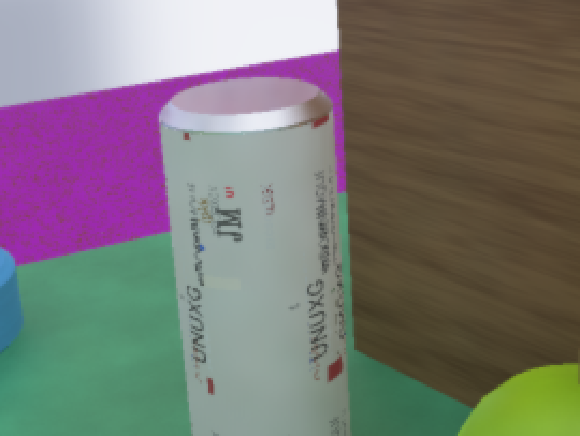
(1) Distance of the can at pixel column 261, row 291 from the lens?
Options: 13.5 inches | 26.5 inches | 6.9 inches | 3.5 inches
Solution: 13.5 inches
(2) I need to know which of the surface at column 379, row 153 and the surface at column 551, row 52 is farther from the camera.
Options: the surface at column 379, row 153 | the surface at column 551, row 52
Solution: the surface at column 379, row 153
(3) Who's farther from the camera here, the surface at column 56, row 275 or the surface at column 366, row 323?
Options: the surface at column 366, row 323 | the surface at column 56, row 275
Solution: the surface at column 56, row 275
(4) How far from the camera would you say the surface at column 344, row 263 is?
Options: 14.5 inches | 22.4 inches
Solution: 22.4 inches
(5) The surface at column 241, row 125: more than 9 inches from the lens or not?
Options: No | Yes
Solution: Yes
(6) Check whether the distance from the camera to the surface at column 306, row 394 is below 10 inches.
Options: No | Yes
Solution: No
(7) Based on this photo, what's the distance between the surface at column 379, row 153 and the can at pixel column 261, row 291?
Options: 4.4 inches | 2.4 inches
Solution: 4.4 inches
